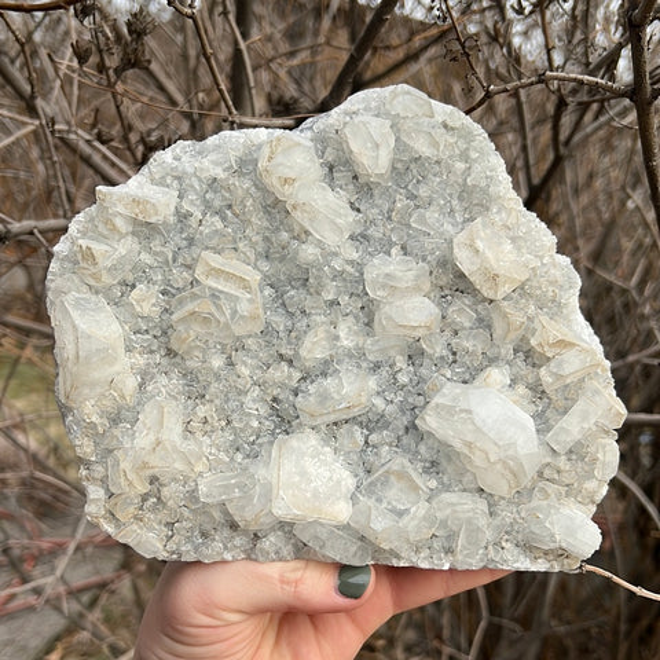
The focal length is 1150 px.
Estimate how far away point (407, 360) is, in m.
0.363
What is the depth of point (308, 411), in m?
0.355
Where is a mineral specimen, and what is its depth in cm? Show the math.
Location: (333, 349)
Opposite edges: (48, 288), (622, 415)
Size in the image = sqrt((622 - 48)^2 + (415 - 288)^2) = 588 px
Real size ≈ 18.3 cm
Distance from the camera = focal length * real size / size in the image = 1150 * 18.3 / 588 = 35.8 cm
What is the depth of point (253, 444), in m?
0.363
